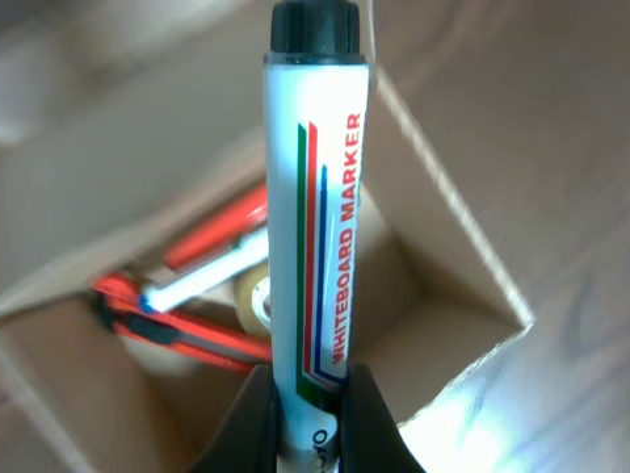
Question: How far is the spot at pixel (604, 256) from where the picture was taken?
A: 0.310 m
B: 0.089 m
C: 0.166 m
Answer: A

Question: Between the spot at pixel (298, 113) and the spot at pixel (604, 256), what's the distance?
A: 0.329 m
B: 0.173 m
Answer: A

Question: Length of the straight line joining the spot at pixel (68, 100) and the spot at pixel (259, 298)?
A: 0.164 m
B: 0.331 m
Answer: A

